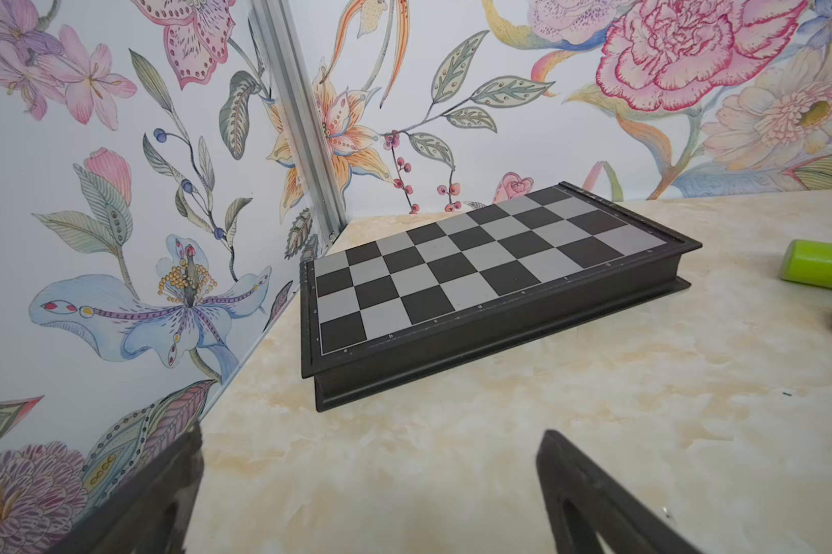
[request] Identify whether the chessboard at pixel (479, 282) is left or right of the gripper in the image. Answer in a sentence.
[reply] Horizontally, the chessboard at pixel (479, 282) is offset from the gripper to the right.
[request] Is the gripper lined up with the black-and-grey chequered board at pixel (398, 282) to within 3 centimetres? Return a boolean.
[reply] False
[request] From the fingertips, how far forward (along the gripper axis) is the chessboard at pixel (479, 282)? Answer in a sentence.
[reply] The approach depth from the fingertips to the chessboard at pixel (479, 282) is about 7 inches.
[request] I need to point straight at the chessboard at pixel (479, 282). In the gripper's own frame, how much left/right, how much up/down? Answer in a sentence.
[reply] To line the gripper up with the chessboard at pixel (479, 282) in its own frame, it should move 4 inches right and 2 inches down.
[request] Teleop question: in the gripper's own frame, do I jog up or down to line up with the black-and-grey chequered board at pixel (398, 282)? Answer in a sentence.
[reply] In the gripper frame, the vertical direction toward the black-and-grey chequered board at pixel (398, 282) is down.
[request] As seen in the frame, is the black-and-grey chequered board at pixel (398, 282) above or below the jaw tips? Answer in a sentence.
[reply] The black-and-grey chequered board at pixel (398, 282) appears above the jaw tips in the frame.
